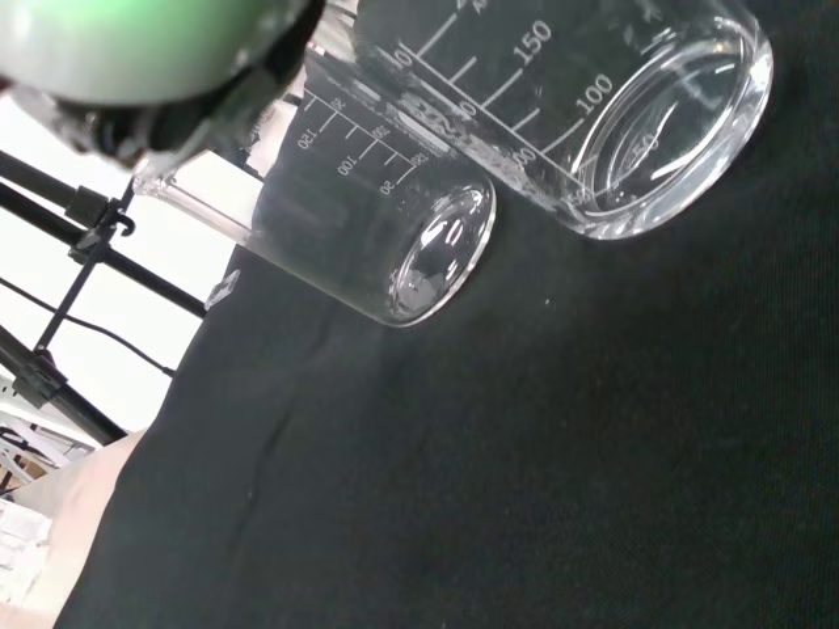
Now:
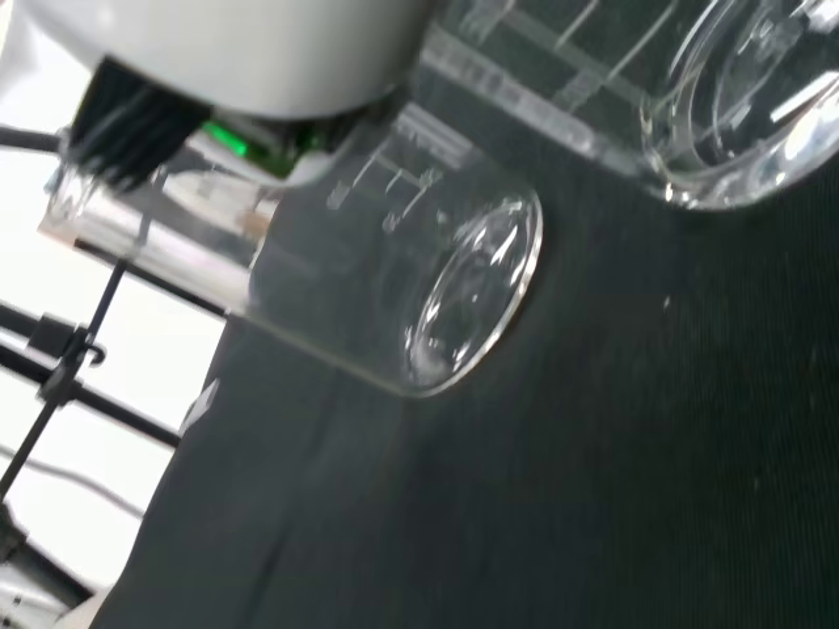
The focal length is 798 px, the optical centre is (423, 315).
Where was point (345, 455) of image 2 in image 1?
[339, 359]
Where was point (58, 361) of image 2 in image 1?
[94, 229]
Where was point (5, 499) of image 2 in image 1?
[48, 348]
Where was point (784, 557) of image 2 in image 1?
[568, 469]
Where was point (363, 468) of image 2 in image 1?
[351, 372]
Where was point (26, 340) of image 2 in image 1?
[65, 207]
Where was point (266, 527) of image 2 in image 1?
[276, 404]
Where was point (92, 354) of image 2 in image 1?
[123, 226]
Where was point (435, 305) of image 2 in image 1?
[413, 259]
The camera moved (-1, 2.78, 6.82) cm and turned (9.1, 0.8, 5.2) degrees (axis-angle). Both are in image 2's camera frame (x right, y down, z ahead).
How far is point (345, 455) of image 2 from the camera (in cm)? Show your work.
Same point in image 1: (339, 359)
Lens distortion: small
Without the rotation = (339, 359) rotated by (-9.1, -0.8, -5.2) degrees = (336, 497)
Parallax in y = 497 - 455 = 42 px
Pixels from centre = 497 - 315 = 182 px
Depth = (focal length × move down - pixels from centre × move ahead) / parallax = (798 × 2.78 - 182 × 6.82) / 42 = (2218.44 - 1241.24) / 42 = 977.2 / 42 = 23.3 cm
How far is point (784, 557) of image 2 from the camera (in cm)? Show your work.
Same point in image 1: (568, 469)
Lens distortion: small
Without the rotation = (568, 469) rotated by (-9.1, -0.8, -5.2) degrees = (582, 591)
Parallax in x = 582 - 784 = -202 px
Pixels from centre = 582 - 423 = 159 px
Depth = (focal length × move right - pixels from centre × move ahead) / parallax = (798 × (-1) - 159 × 6.82) / (-202) = (-798 - 1084.38) / (-202) = -1882.38 / (-202) = 9.3 cm
